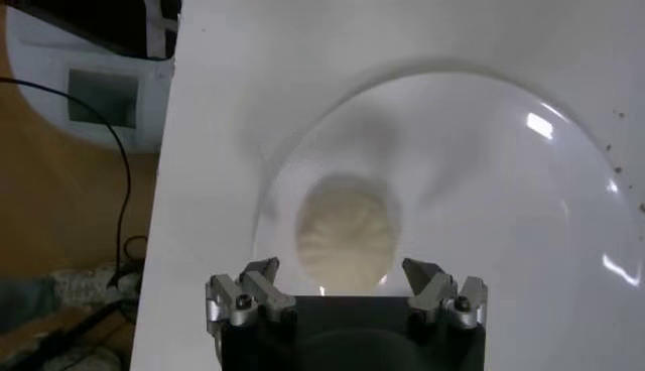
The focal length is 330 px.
which is deeper the round cream-white dough bun or the surface at (x=303, y=76)
Tell me briefly.
Answer: The surface at (x=303, y=76).
